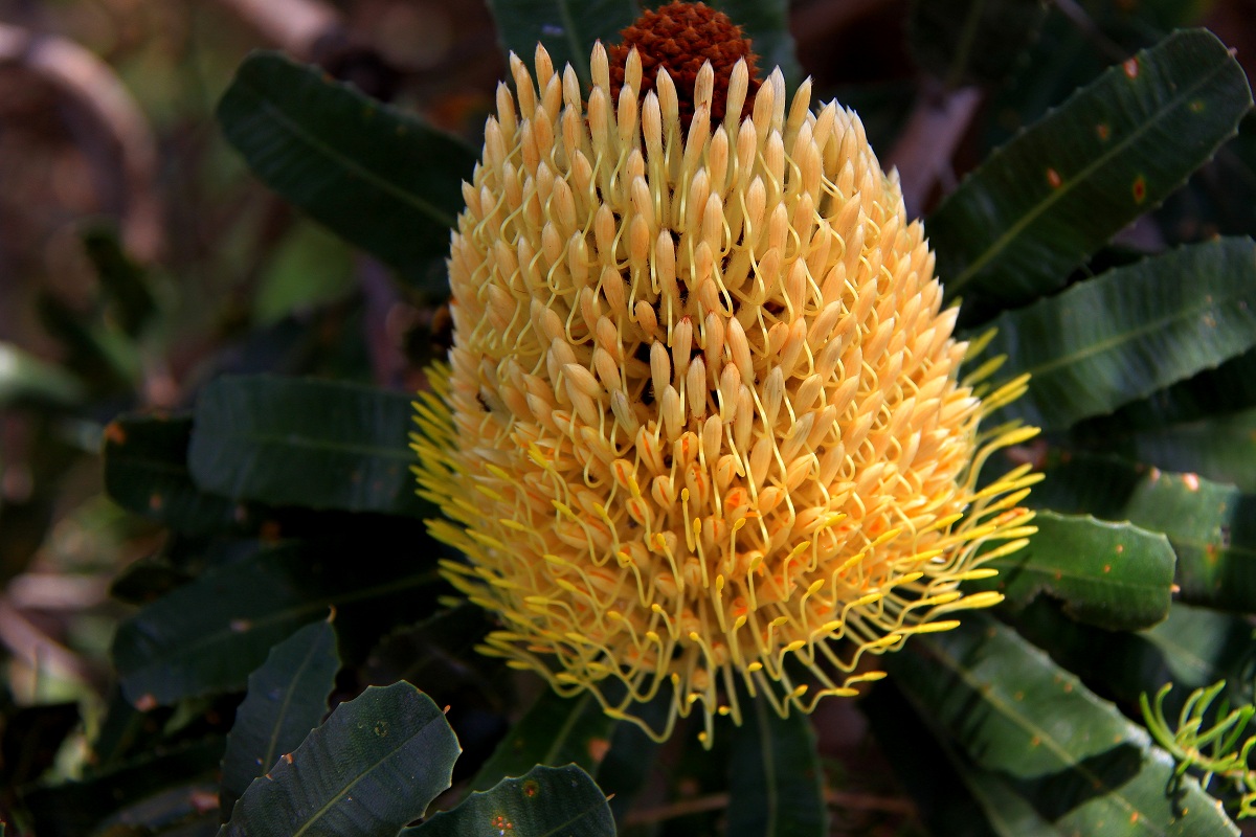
Estimate the distance from the camera to the green serrated leaf at (249, 618). (in mm)
277 mm
